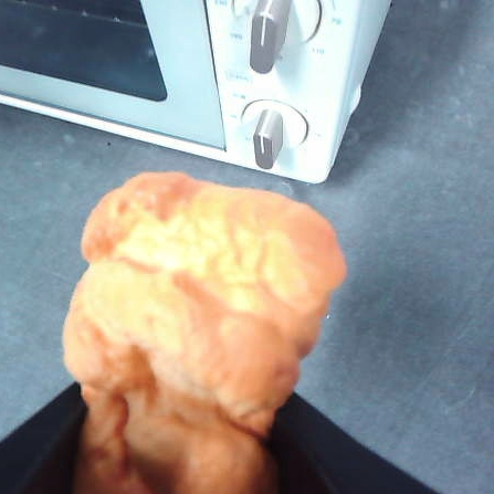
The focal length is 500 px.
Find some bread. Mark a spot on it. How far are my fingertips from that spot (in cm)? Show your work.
Where the fingertips would meet: pixel (178, 383), depth ≈ 12.3 cm
Bread: pixel (193, 333), depth ≈ 8.3 cm
Forward = object depth - fingertip depth = 8.3 - 12.3 = -4.0 cm
Right of the fingertips ≈ 0.2 cm
Down from the fingertips ≈ -1.8 cm
Straight-line distance = √(forward² + right² + down²) = √((-4.0)² + 0.2² + (-1.8)²) = 4.4 cm
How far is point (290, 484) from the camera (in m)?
0.09
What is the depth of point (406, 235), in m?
0.32
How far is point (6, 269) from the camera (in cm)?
36.4
